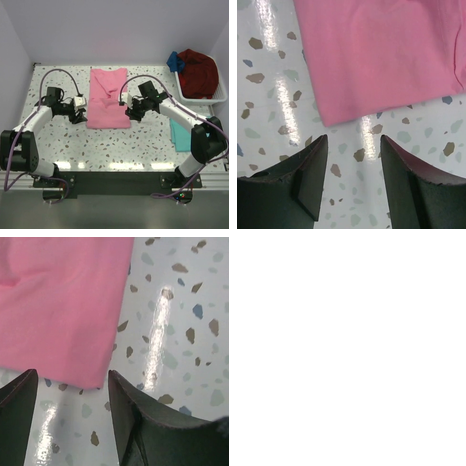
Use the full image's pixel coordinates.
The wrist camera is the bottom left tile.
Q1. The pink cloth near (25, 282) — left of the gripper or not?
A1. yes

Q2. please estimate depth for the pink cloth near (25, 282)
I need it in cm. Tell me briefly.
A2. Relative to the camera, the pink cloth near (25, 282) sits at a depth of 27.1 centimetres.

